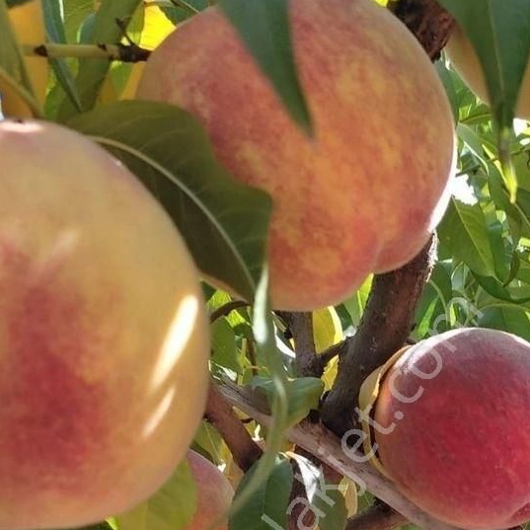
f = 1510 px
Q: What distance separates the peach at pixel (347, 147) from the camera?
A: 15.1 in
